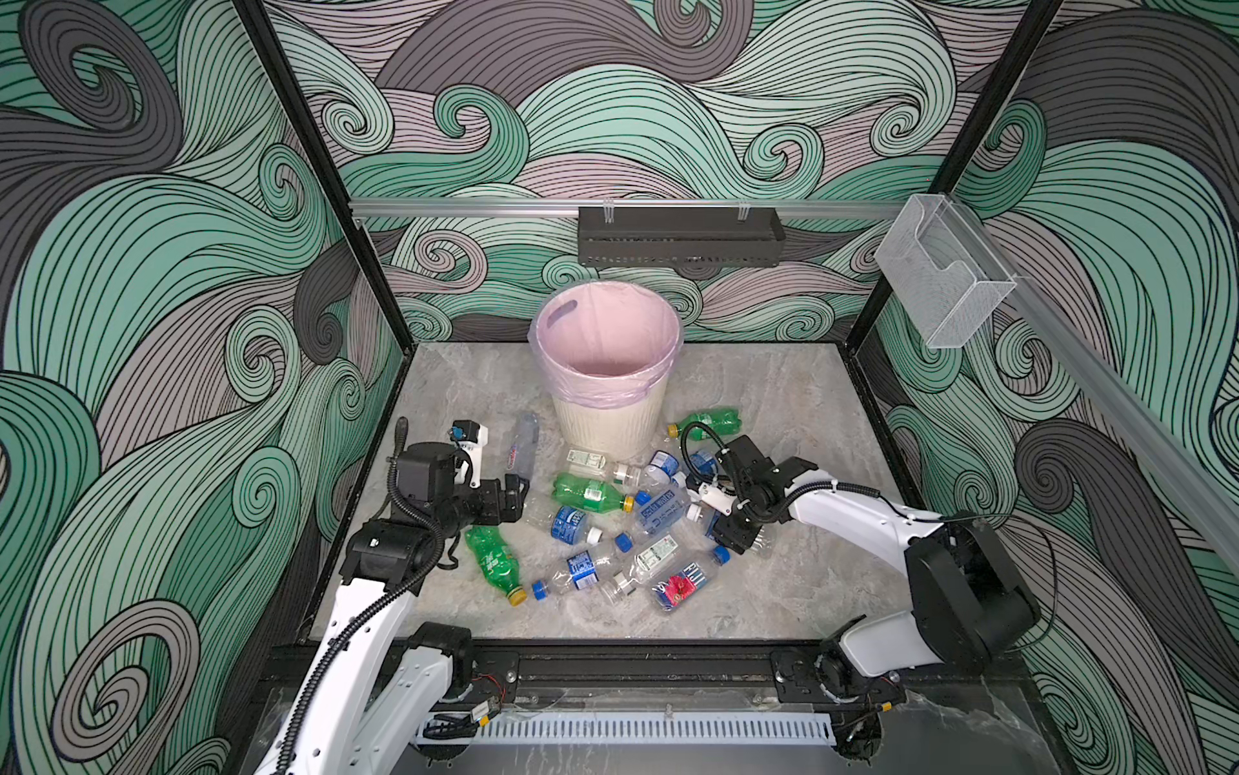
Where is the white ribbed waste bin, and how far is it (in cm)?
(601, 434), 91.8 cm
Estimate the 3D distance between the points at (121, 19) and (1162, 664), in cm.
146.6
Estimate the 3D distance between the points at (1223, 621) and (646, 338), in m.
0.839
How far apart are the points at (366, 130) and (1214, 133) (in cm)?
119.3
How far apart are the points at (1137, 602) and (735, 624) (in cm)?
52.5
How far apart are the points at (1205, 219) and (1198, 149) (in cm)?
8.5
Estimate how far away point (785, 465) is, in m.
0.665
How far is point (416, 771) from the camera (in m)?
0.686
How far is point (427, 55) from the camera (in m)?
0.781
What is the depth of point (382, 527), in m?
0.505
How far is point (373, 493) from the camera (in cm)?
97.1
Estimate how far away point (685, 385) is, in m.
1.153
